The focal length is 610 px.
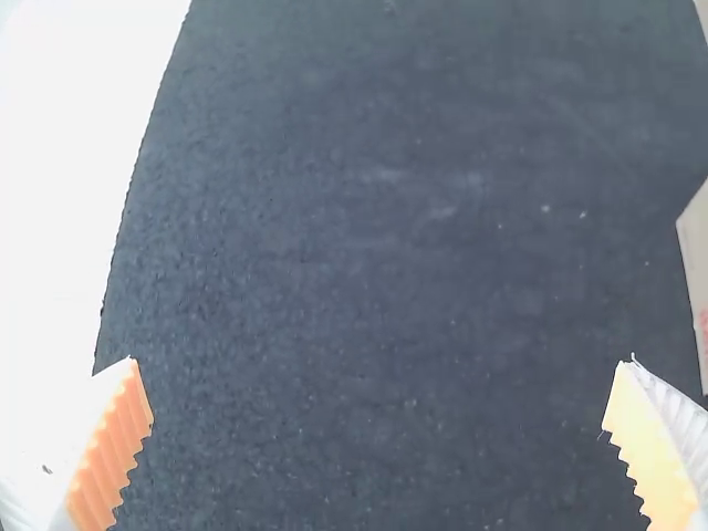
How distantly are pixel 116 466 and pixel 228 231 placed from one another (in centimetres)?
29.0

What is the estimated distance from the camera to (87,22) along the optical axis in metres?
0.500

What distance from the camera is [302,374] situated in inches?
13.58

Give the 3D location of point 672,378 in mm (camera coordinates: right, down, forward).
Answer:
(184, 65, 342)

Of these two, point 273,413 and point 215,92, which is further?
point 215,92

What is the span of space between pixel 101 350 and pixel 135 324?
0.030 metres

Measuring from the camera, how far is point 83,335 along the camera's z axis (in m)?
0.369

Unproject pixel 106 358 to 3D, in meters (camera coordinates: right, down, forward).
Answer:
(-0.173, 0.052, 0.346)

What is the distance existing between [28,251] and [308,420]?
0.260 meters

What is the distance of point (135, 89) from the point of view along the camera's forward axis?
1.487 ft

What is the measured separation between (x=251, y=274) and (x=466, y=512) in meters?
0.191

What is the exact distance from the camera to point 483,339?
355mm

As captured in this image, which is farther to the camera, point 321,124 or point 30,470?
point 321,124

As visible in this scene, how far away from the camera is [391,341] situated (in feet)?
1.161

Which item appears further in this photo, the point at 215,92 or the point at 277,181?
the point at 215,92

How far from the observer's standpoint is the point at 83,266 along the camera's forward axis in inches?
15.36

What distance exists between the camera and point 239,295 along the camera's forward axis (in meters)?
0.365

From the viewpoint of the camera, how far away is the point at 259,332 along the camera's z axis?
355 millimetres

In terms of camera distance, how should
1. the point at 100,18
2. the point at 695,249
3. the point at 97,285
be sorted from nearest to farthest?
the point at 695,249 → the point at 97,285 → the point at 100,18

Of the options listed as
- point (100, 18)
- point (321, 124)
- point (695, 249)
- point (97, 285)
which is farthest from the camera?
point (100, 18)

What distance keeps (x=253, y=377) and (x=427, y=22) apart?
1.035ft

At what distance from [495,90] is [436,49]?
0.060m

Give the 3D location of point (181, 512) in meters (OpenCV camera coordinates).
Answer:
(-0.115, 0.136, 0.309)
